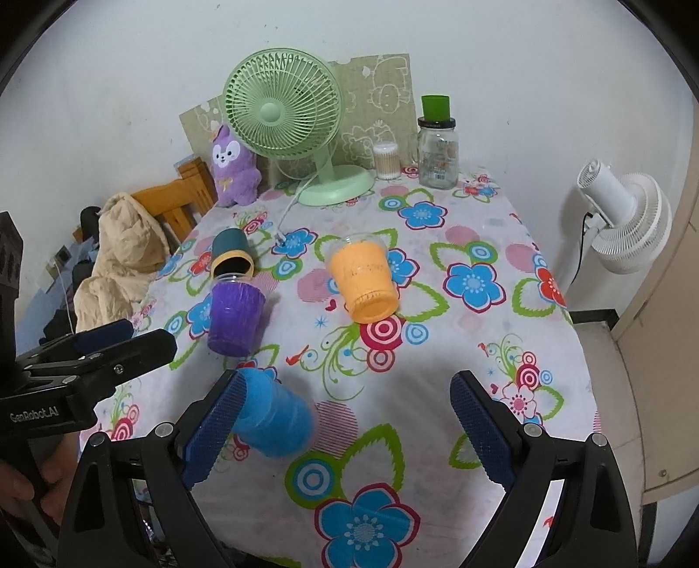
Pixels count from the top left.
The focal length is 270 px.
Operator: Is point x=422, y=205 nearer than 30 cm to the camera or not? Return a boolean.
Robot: false
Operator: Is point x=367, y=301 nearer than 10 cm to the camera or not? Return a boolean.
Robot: false
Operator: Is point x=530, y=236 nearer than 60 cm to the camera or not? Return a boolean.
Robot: true
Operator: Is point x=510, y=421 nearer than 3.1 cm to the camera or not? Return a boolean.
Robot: false
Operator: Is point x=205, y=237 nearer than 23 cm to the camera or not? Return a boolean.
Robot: false
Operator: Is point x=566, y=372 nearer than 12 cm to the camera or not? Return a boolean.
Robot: false
